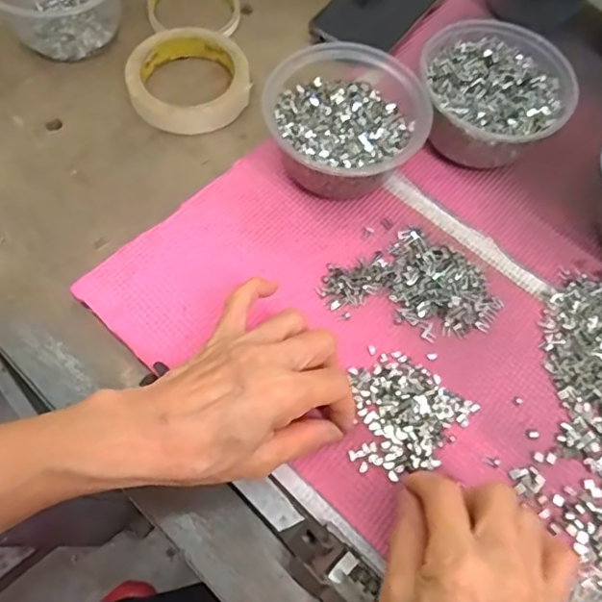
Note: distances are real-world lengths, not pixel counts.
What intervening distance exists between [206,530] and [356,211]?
0.24m

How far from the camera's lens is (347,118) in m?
0.44

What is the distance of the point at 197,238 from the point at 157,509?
184 mm

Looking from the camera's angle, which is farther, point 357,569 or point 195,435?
point 357,569

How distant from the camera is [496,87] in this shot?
17.69 inches

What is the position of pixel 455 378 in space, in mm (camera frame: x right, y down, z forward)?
(102, 51, 381)

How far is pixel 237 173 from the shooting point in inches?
17.42

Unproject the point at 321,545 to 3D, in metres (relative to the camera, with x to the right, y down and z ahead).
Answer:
(0.011, 0.135, 0.319)

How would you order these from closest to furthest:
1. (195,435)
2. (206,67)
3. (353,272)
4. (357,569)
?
1. (195,435)
2. (357,569)
3. (353,272)
4. (206,67)

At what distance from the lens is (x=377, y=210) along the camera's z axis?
0.43 m

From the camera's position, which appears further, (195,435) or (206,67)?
(206,67)

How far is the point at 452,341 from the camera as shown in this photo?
39.2 centimetres

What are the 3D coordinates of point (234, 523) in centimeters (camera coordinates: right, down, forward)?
(-4.0, 13.4, 34.8)

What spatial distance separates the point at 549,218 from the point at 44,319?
0.38m

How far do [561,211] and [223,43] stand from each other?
0.31 meters

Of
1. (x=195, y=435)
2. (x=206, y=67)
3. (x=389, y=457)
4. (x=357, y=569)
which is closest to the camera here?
(x=195, y=435)

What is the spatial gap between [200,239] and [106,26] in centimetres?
23.4

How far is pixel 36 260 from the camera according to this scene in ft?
1.36

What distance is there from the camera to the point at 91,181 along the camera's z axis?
44.5cm

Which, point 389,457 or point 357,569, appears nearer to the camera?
point 357,569

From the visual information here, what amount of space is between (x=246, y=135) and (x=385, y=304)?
7.27 inches

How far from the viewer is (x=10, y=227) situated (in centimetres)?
42.1

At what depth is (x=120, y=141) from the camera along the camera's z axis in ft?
1.52
